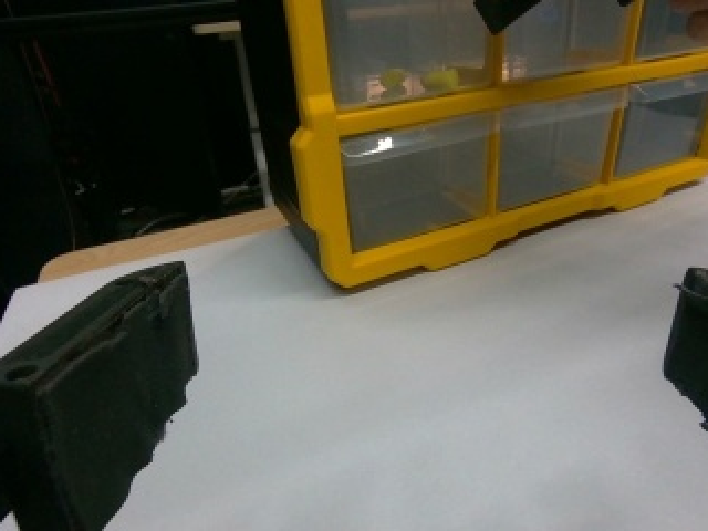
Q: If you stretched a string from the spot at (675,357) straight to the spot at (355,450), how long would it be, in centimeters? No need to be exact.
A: About 17 cm
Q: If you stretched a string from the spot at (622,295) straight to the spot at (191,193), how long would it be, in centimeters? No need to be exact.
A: About 165 cm
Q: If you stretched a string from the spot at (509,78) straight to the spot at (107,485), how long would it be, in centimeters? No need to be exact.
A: About 33 cm
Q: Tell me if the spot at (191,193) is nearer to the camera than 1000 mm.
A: Nope
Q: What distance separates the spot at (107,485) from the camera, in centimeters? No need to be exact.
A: About 7 cm
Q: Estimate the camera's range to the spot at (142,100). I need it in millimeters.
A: About 1600 mm
